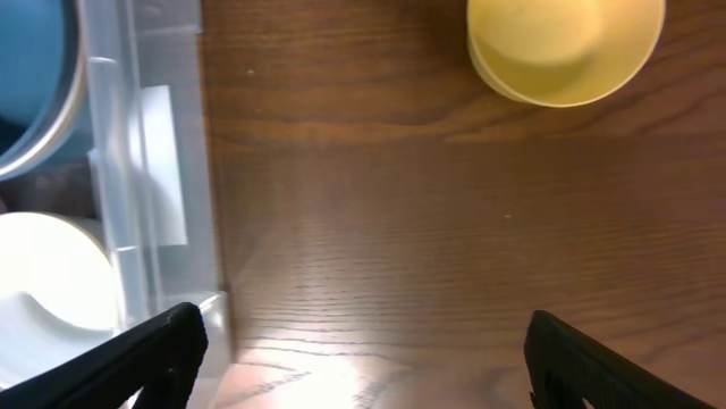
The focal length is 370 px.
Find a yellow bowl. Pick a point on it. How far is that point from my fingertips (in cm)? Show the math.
Where the fingertips would meet: at (358, 338), depth ≈ 9.5 cm
Yellow bowl: at (558, 50), depth ≈ 27.0 cm
Ahead = object depth − fingertip depth = 27.0 − 9.5 = 17.5 cm
Right of the fingertips ≈ 14.7 cm
Down from the fingertips ≈ -14.7 cm
Straight-line distance = √(ahead² + right² + down²) = √(17.5² + 14.7² + (-14.7)²) = 27.2 cm
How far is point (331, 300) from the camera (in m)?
0.293
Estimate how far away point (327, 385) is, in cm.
29.9
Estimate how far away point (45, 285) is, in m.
0.273
